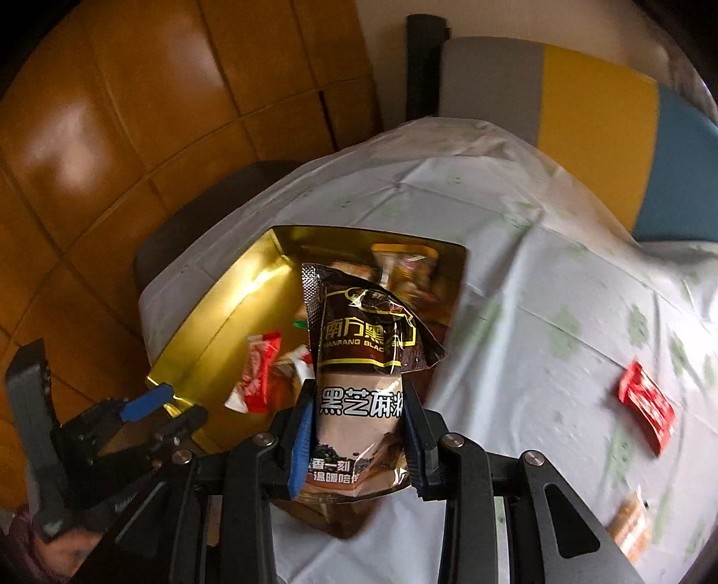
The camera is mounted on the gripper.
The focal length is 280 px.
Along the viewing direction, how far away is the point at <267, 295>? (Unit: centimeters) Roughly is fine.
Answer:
36 cm
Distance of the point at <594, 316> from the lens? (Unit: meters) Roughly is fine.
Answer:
0.24 m
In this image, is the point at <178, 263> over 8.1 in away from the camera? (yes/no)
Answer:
yes
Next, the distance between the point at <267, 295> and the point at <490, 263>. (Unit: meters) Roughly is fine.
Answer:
0.29 m
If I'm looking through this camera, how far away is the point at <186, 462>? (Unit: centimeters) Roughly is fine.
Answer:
6 cm
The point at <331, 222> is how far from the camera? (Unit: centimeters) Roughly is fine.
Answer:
43 cm
